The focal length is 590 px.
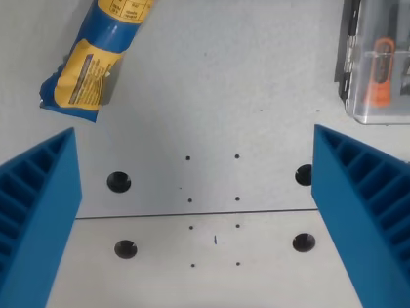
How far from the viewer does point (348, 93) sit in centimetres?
40.3

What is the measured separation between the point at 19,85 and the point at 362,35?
233mm

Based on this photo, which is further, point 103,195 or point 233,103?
point 103,195

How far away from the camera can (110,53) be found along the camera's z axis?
36.3cm

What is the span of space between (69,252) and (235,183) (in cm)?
14.4

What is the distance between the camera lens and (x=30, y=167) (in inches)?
5.08

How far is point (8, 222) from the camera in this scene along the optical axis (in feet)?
0.375

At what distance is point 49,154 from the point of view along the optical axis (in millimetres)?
136

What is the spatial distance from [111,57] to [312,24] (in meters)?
0.135

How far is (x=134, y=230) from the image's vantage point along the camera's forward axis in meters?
0.466

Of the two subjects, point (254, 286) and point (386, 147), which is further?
point (254, 286)

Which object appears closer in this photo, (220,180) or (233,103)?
(233,103)

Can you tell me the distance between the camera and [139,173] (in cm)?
44.3

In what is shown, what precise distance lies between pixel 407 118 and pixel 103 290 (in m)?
0.276

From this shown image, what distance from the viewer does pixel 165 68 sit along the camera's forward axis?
15.94 inches

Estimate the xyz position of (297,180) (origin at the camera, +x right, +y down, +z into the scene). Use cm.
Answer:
(7.0, 2.0, 44.9)

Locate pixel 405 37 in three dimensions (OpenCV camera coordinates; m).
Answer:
(0.129, -0.075, 0.381)
